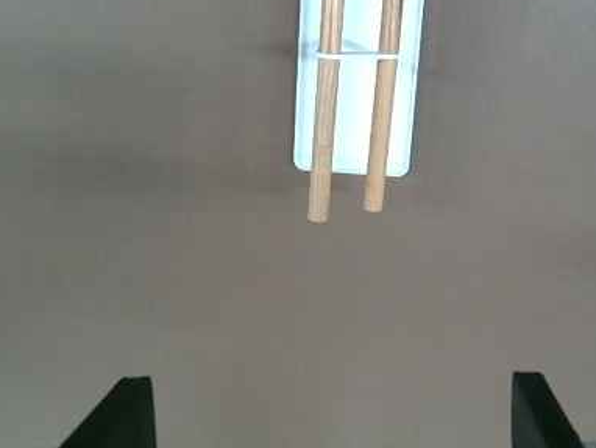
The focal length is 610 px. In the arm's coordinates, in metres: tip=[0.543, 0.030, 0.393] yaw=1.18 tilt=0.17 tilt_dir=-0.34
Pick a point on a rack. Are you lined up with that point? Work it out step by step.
Rack: at (359, 110)
Going straight down, the gripper lands at: (358, 121)
Gap right in the image ≈ 0.002 m
Gap up in the image ≈ 0.009 m
Image right, in the arm's axes = (cos(yaw), sin(yaw)) = (cos(1.18), sin(1.18)) = (0.381, 0.925)
Image up, in the arm's axes = (-sin(yaw), cos(yaw)) = (-0.925, 0.381)
Move = gap right · image right + gap up · image up = 0.002 · (0.381, 0.925) + 0.009 · (-0.925, 0.381) = (-0.008, 0.005) m
Target = tip + move = (0.543, 0.030) + (-0.008, 0.005) = (0.535, 0.035) m
Length of the move = √((-0.008)² + 0.005²) = 0.009 m
Lined up (within 0.02 m)? 0.009 < 0.02, so yes
